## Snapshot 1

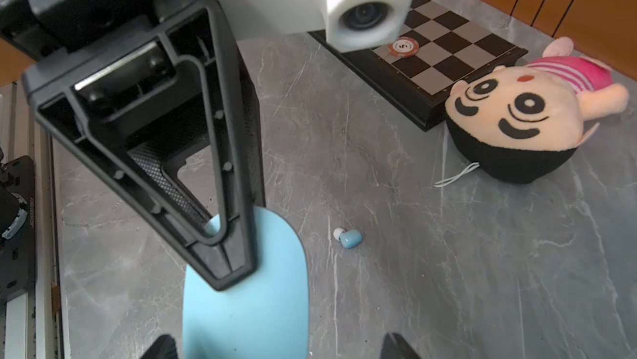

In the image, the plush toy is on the right.
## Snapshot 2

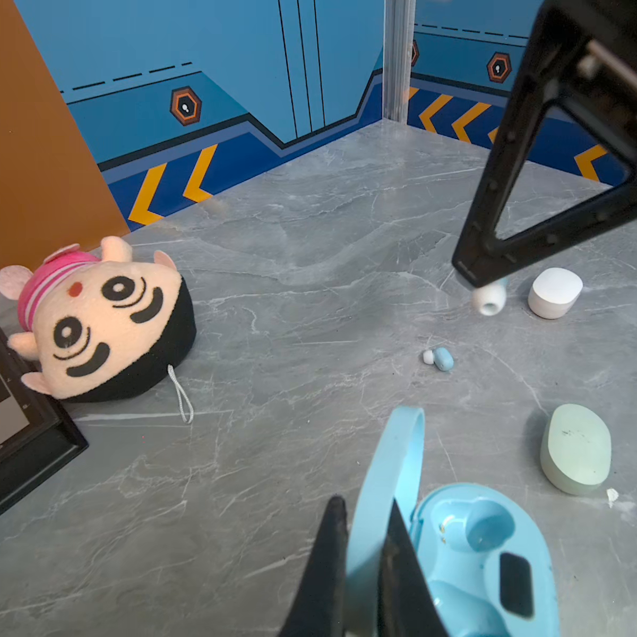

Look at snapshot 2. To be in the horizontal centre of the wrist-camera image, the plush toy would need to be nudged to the right.
